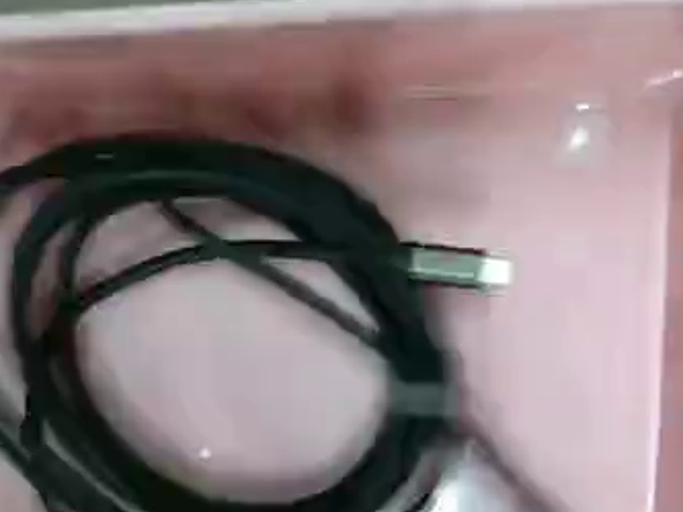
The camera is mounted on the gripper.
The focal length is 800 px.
Estimate how far from the lens the spot at (175, 181) is.

About 22.8 cm.

Estimate the distance that separates the spot at (478, 199) and the spot at (407, 195).

About 2.2 cm.

Distance, the spot at (390, 246) to the spot at (74, 166)?

About 9.4 cm.

Is the spot at (74, 166) at less than 48 cm from the camera? Yes or no?

Yes.

Tell me the distance from the camera to the spot at (81, 191).

About 23.5 cm.

Depth to the spot at (478, 199), please.

About 24.4 cm.

